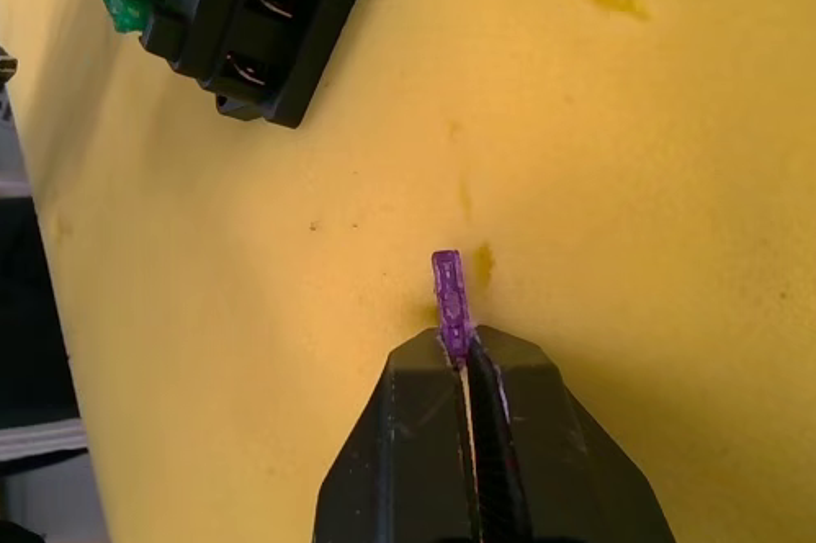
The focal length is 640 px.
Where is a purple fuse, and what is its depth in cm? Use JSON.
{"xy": [447, 300], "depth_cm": 10.2}
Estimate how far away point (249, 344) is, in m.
0.15
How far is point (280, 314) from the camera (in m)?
0.14
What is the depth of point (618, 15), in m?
0.09
